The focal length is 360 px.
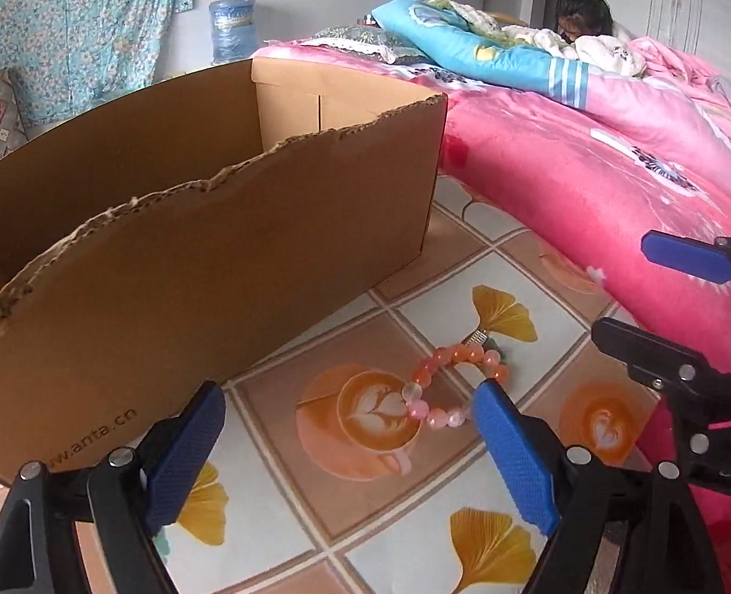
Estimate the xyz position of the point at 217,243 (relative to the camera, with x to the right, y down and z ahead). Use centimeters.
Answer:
(-5.3, -1.9, 11.9)

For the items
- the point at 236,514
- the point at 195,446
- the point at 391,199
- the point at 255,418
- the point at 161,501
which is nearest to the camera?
the point at 161,501

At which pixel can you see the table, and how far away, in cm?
[377, 554], 11.8 cm

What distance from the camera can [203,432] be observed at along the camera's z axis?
90 mm

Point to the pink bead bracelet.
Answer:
(440, 386)

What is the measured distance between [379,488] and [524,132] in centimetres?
37.6

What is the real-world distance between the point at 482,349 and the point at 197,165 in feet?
0.962

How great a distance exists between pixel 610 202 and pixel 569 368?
189mm

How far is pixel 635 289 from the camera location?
24.4cm

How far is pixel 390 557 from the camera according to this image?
117mm

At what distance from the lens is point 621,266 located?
0.254 m

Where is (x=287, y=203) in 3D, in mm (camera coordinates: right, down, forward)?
(-30, -36, 132)

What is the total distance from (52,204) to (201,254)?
232mm

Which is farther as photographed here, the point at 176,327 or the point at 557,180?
the point at 557,180

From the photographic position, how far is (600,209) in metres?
0.268

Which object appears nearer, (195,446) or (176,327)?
(195,446)

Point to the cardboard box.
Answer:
(163, 270)

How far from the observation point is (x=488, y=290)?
8.78 inches

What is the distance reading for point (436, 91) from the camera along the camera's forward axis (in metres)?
0.165

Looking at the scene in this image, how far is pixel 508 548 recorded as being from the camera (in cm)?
11.8
